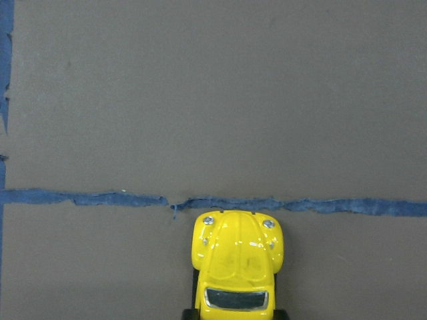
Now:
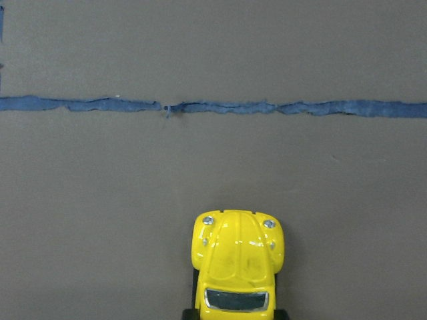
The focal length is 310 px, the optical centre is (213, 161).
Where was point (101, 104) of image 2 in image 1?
[106, 198]
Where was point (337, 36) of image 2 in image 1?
[343, 134]
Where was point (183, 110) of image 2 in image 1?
[189, 206]
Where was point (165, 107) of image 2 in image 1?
[172, 206]
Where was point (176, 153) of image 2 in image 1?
[182, 249]
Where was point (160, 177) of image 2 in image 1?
[166, 273]
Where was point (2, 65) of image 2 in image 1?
[7, 157]
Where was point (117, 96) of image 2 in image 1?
[123, 190]
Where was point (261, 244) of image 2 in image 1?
moved
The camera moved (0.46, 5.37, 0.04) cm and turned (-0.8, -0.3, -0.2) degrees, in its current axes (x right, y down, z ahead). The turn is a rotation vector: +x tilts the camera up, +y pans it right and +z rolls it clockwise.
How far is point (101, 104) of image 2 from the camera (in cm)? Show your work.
In image 1: (106, 198)
Lens distortion: small
Corrected for the turn = (106, 198) rotated by (0.8, 0.3, 0.2) degrees = (108, 193)
Parallax in y = 193 - 104 = 89 px
Pixels from centre = 193 - 161 = 32 px
Depth = (focal length · move down - pixels from centre · move ahead) / parallax = (310 · 5.37 - 32 · 0.04) / 89 = (1664.7 - 1.28) / 89 = 1663.42 / 89 = 18.7 cm
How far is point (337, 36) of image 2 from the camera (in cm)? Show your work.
In image 1: (343, 134)
Lens distortion: small
Corrected for the turn = (343, 134) rotated by (0.8, 0.3, 0.2) degrees = (345, 130)
Parallax in y = 130 - 36 = 94 px
Pixels from centre = 130 - 161 = -31 px
Depth = (focal length · move down - pixels from centre · move ahead) / parallax = (310 · 5.37 - (-31) · 0.04) / 94 = (1664.7 - (-1.24)) / 94 = 1665.94 / 94 = 17.7 cm
